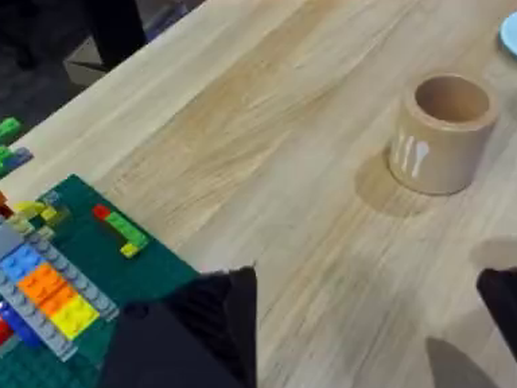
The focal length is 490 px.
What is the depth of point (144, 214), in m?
0.335
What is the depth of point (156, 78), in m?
0.420
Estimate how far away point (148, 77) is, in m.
0.421
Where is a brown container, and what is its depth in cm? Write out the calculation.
Location: (451, 99)
Opposite edges: (425, 193), (459, 75)
Span in the image = √((459 − 425)² + (193 − 75)²) = 123 px
Actual span ≈ 7.6 cm
Depth = focal length × actual span / span in the image = 490 × 7.6 / 123 = 30.3 cm
